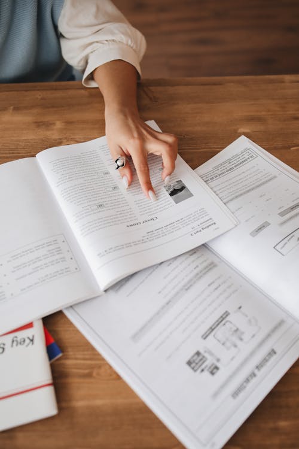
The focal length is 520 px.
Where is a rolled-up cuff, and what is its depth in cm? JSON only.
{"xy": [109, 57], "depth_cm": 79.7}
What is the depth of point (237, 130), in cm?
76.6
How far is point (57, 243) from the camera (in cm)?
62.0
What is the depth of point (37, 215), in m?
0.643
